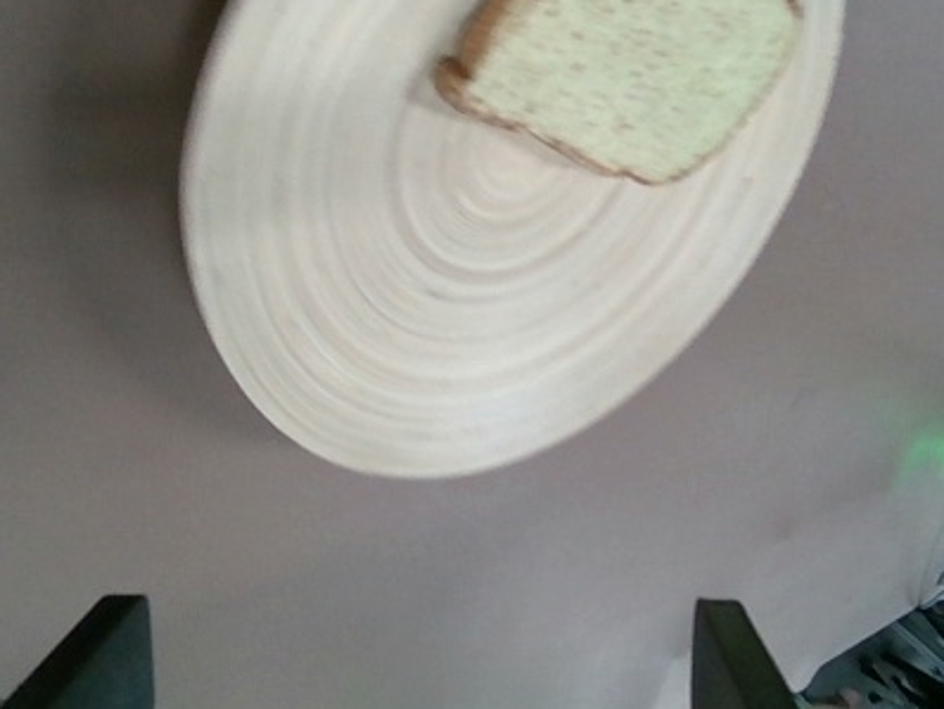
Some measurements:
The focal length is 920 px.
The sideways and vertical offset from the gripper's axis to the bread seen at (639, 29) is 7.1 cm right and 15.1 cm up.
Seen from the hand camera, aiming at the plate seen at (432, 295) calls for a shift up.
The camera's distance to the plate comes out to 39.3 cm.
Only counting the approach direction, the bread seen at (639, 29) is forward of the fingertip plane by 19.9 cm.
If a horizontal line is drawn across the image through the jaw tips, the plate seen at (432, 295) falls above it.
